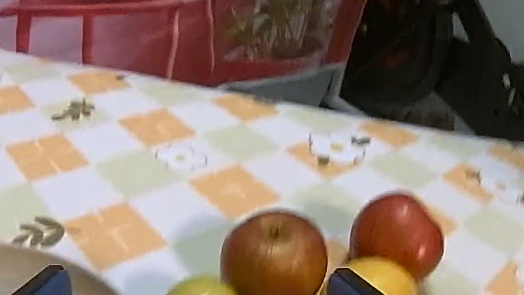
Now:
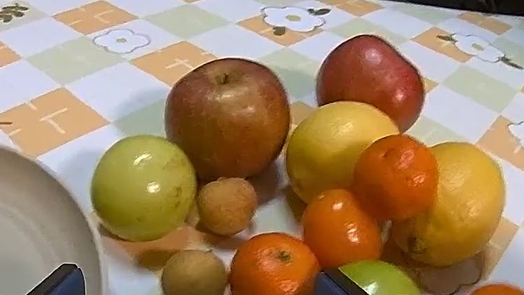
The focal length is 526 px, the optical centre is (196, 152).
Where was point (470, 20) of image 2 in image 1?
[498, 155]
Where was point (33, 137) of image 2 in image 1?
[99, 249]
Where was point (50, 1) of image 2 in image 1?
[116, 103]
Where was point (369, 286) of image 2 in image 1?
out of view
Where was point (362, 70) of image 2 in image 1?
[391, 229]
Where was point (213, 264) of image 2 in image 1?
out of view
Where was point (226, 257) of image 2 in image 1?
out of view
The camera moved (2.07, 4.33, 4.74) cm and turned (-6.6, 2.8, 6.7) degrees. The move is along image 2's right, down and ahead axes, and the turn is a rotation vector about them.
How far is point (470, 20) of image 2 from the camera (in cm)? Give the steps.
In image 1: (498, 155)
Lens distortion: too large to triangulate
Depth ~ 49.1 cm
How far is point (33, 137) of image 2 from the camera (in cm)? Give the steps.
In image 1: (99, 249)
Lens distortion: too large to triangulate
Depth ~ 30.2 cm
